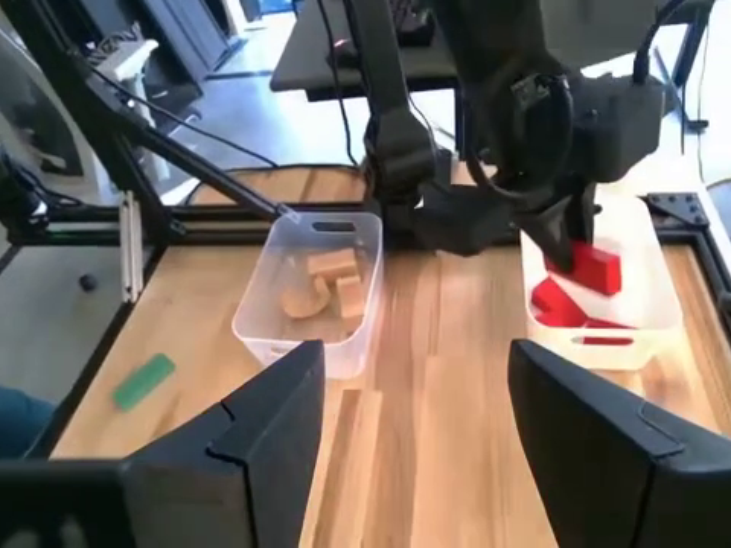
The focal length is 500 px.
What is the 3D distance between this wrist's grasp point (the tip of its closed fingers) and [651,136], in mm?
235

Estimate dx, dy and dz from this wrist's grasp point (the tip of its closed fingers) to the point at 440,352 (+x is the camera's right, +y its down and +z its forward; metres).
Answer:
(0.073, 0.071, 0.452)

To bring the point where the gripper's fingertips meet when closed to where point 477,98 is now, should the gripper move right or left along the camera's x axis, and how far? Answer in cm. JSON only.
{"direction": "right", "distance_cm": 5.4}

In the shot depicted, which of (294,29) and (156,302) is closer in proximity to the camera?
(156,302)

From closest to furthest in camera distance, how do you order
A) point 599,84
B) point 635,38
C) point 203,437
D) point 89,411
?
point 203,437 → point 635,38 → point 599,84 → point 89,411

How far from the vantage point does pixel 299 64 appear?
3.143 feet

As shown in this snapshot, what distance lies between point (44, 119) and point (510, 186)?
1536 mm

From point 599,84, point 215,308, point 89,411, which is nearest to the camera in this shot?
point 599,84

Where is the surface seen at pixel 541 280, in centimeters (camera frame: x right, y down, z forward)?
(20.7, 0.8, 57.5)

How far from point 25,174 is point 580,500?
2.977 feet

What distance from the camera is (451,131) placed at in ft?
2.770

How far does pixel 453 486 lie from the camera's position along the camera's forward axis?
462mm

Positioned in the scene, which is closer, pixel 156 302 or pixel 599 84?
pixel 599 84

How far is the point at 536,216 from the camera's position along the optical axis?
1.033 ft

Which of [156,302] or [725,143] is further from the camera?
[725,143]

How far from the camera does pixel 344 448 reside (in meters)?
0.503

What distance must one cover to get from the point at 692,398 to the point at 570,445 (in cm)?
50.4

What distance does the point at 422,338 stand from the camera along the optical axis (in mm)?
578

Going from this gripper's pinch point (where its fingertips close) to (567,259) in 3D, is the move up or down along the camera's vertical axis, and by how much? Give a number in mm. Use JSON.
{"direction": "up", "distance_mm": 29}

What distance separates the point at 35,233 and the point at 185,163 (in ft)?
1.144

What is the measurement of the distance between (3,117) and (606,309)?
1.634 meters

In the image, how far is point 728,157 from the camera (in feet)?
6.451

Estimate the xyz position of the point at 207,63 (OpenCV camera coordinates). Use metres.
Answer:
(-0.942, -1.263, 2.965)

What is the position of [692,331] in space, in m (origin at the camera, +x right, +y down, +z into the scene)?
(0.357, 0.062, 0.528)

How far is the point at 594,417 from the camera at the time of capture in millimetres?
71

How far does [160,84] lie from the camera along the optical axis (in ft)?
8.687

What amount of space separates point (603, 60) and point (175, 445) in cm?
24.0
